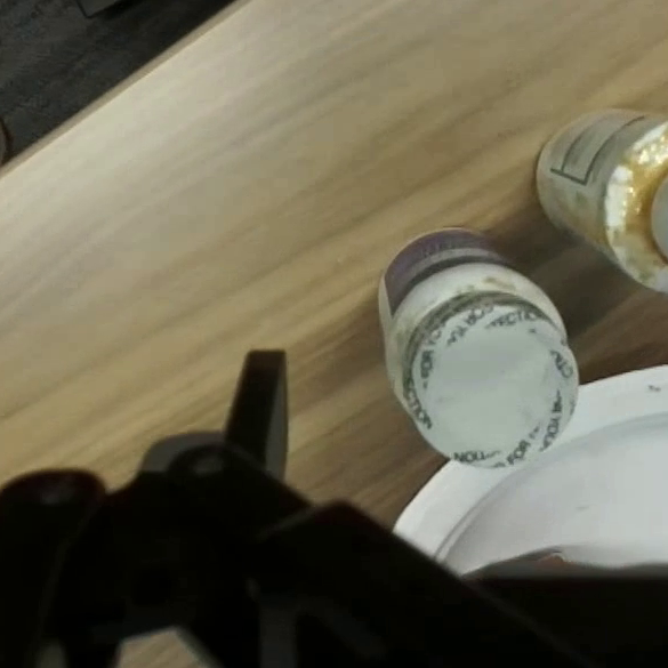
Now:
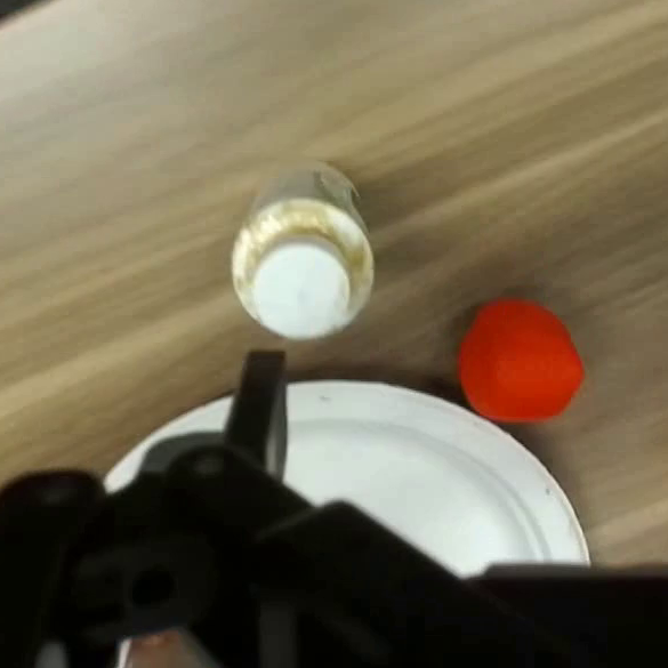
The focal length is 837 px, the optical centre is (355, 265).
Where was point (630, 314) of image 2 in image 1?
out of view
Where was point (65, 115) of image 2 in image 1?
[313, 101]
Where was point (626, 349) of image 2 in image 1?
out of view
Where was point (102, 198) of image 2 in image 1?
[362, 191]
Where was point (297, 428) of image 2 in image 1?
[615, 435]
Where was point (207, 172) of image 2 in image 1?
[480, 143]
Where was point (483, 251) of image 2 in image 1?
out of view
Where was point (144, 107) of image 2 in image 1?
[402, 77]
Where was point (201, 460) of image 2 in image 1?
on the gripper
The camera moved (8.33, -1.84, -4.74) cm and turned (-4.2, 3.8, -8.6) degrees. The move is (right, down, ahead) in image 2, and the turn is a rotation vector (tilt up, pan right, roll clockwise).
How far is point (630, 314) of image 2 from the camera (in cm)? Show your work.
In image 1: out of view, so can't triangulate
Depth ≈ 33.2 cm
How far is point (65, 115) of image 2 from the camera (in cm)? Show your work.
In image 1: (313, 101)
Lens distortion: small
Without the rotation = (313, 101) rotated by (4.2, -3.8, 8.6) degrees = (286, 27)
Disparity in x = 286 − 65 = 221 px
Pixels from centre = 286 − 355 = -69 px
Depth = (focal length × move right − pixels from centre × move ahead) ÷ disparity = (837 × 8.33 − (-69) × (-4.74)) ÷ 221 = (6972.21 − 327.06) ÷ 221 = 6645.15 ÷ 221 = 30.1 cm
